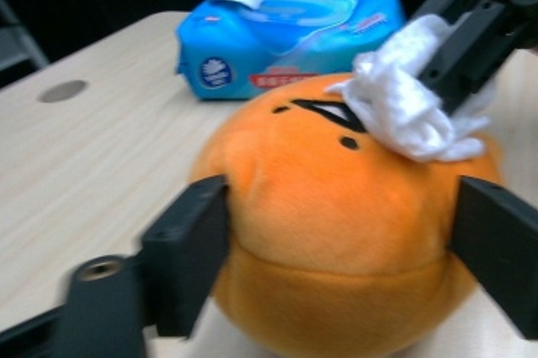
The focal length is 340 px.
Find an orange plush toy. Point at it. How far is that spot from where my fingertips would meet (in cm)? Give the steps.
Where the fingertips would meet: pixel (340, 196), depth ≈ 11.4 cm
Orange plush toy: pixel (342, 280), depth ≈ 7.8 cm
Ahead = object depth − fingertip depth = 7.8 − 11.4 = -3.6 cm
Right of the fingertips ≈ -0.3 cm
Down from the fingertips ≈ 1.7 cm
Total distance = √(ahead² + right² + down²) = √((-3.6)² + (-0.3)² + 1.7²) = 4.0 cm
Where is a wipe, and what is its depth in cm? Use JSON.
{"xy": [392, 102], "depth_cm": 9.1}
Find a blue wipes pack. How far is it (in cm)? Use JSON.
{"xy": [263, 39], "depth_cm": 27.4}
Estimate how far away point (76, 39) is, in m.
1.575
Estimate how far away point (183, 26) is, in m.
0.287
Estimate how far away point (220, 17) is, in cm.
28.6
